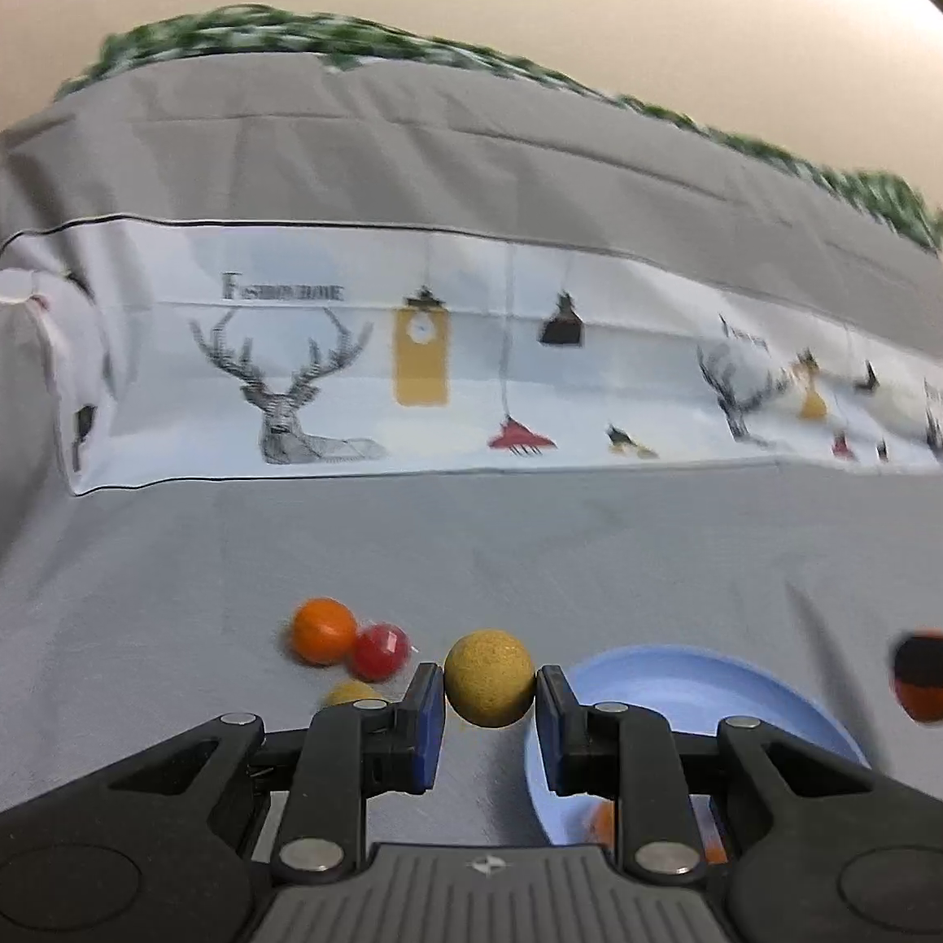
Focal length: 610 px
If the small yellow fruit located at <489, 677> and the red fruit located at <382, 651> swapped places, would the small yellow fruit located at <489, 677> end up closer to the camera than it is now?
no
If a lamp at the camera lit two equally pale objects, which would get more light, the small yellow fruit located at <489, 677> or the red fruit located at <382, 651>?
the small yellow fruit
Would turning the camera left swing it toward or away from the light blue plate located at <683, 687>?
away from
